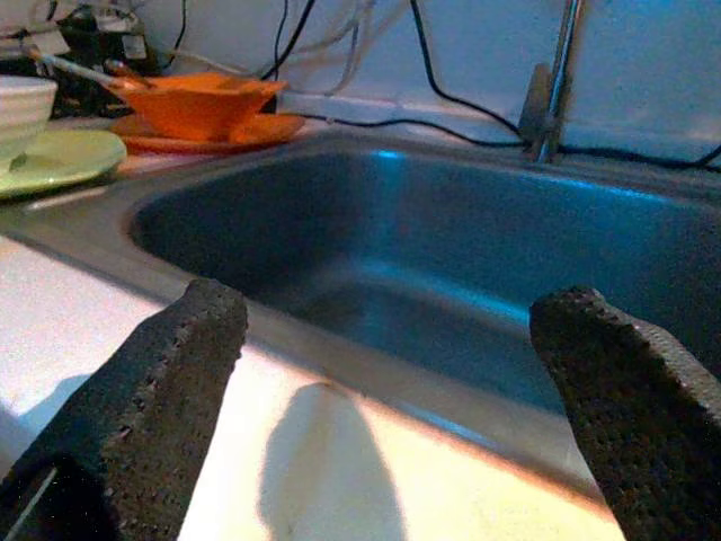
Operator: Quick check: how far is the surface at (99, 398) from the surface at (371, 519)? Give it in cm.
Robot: 8.1
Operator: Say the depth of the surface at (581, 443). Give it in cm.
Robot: 8.7
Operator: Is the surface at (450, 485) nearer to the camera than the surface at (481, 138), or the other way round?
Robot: surface at (450, 485)
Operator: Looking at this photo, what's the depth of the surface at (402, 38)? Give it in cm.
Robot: 55.5
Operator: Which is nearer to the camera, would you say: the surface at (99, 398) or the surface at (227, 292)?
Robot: surface at (99, 398)
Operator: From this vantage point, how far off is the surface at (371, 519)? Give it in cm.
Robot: 11.5
